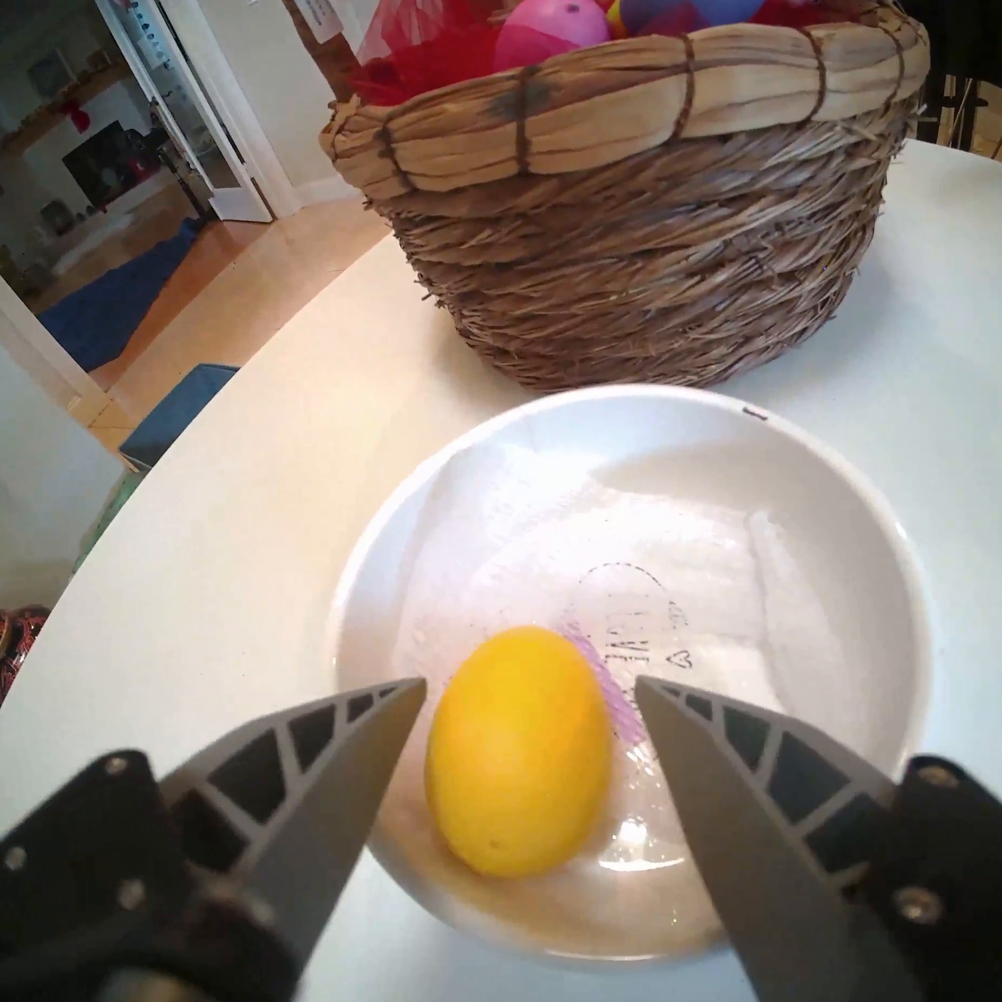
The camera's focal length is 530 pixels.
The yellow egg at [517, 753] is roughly 40 millimetres across.
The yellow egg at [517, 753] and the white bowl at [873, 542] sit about 91 millimetres from each other.
